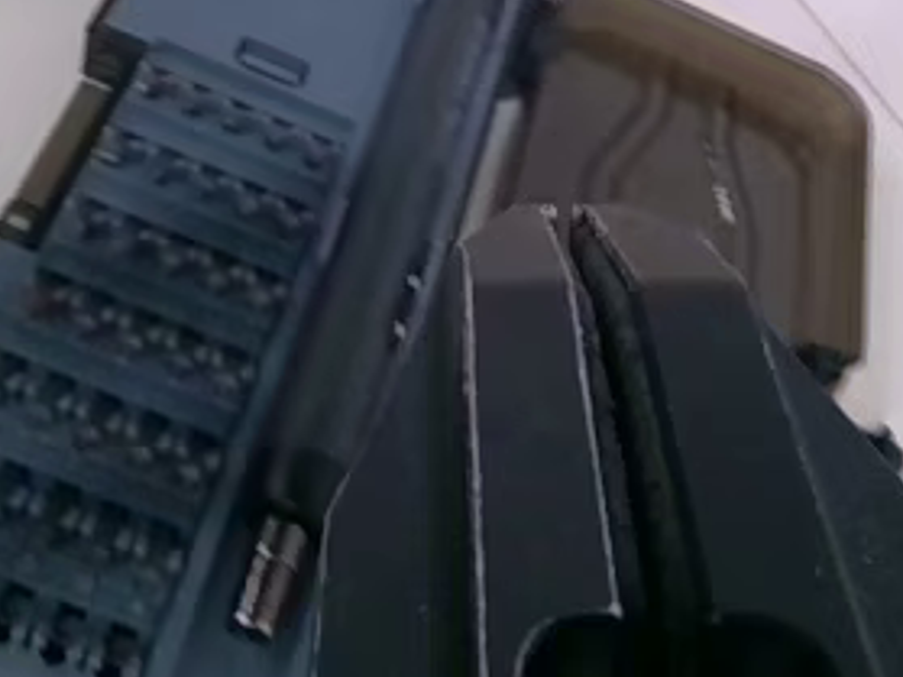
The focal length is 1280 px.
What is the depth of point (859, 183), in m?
0.30
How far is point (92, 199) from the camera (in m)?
0.23
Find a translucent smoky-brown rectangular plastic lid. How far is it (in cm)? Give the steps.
Pixel: (678, 114)
Edges: (538, 80), (861, 229)
Apparent size = √((861 − 538)² + (229 − 80)²) = 356 px
True size ≈ 8.4 cm
Distance = focal length × true size / apparent size = 1280 × 8.4 / 356 = 30.2 cm
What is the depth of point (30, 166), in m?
0.23
